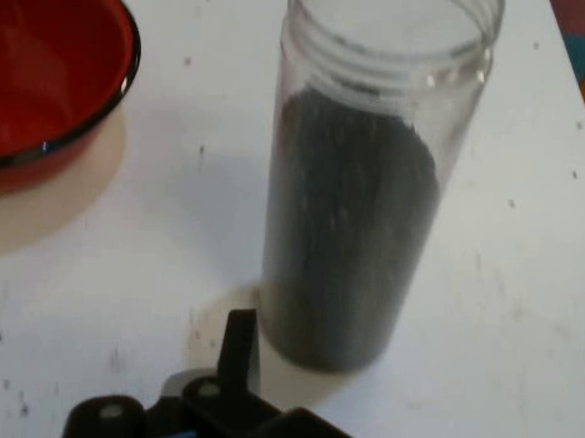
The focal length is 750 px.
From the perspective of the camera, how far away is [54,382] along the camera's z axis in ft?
1.081

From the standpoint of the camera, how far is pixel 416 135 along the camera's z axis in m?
0.224

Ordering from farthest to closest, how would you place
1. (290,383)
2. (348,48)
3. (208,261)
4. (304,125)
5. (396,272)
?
1. (208,261)
2. (290,383)
3. (396,272)
4. (304,125)
5. (348,48)

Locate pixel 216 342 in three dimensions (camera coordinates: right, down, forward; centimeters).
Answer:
(-3.4, 5.7, 34.6)

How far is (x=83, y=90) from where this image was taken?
0.418 metres

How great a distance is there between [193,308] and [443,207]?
0.144 meters

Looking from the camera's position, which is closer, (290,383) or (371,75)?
(371,75)

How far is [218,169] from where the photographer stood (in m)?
0.409

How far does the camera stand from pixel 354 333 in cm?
31.6

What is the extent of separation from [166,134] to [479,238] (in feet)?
0.587

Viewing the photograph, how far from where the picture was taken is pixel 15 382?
32.8 centimetres

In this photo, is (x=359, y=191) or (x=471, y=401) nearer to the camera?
(x=359, y=191)

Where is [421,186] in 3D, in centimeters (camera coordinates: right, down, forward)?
(4.2, -1.1, 24.7)

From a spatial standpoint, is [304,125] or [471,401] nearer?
[304,125]

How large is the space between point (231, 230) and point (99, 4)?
14.0 centimetres

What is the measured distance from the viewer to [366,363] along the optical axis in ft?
1.124

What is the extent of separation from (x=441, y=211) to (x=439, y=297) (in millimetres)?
54

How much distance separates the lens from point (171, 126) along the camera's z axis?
1.396ft

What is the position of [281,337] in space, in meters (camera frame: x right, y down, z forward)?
(-0.005, 0.053, 0.336)

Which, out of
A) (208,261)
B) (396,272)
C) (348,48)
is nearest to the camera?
(348,48)

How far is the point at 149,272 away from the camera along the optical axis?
36.6 centimetres

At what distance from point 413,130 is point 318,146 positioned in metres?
0.030

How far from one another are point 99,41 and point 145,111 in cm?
4.8
